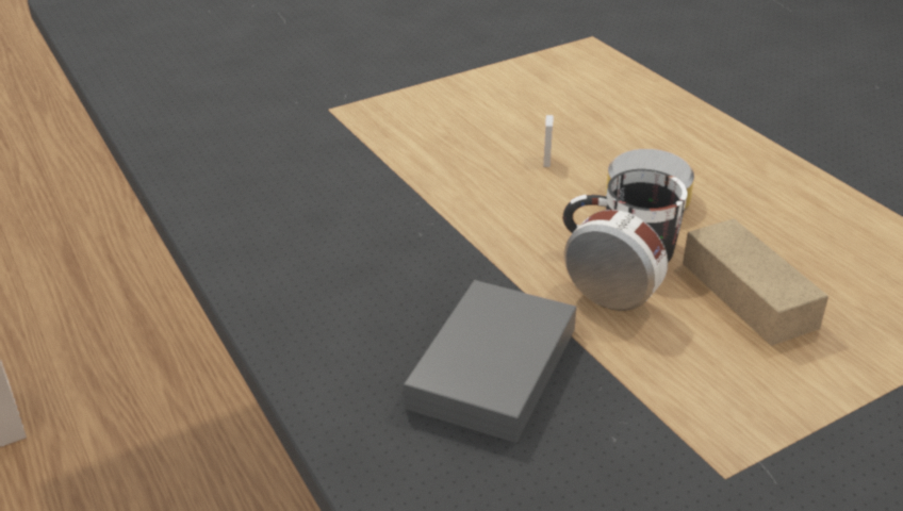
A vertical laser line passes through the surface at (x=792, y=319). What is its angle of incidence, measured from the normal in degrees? 90
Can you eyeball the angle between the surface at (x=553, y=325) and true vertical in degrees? 90
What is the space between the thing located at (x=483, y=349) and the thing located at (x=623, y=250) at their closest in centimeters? 3.8
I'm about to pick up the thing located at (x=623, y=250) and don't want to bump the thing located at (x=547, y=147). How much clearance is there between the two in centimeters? 18.8
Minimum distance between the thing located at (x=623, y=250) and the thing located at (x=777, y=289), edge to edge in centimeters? 5.2
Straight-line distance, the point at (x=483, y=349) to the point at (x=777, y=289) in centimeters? 25.6
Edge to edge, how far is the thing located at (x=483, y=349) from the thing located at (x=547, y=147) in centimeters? 24.3
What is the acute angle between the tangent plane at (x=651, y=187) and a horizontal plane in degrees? 88
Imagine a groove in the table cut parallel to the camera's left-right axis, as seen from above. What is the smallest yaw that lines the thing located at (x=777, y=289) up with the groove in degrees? 65
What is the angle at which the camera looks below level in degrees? 36
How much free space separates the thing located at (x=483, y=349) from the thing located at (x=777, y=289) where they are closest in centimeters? 13.8
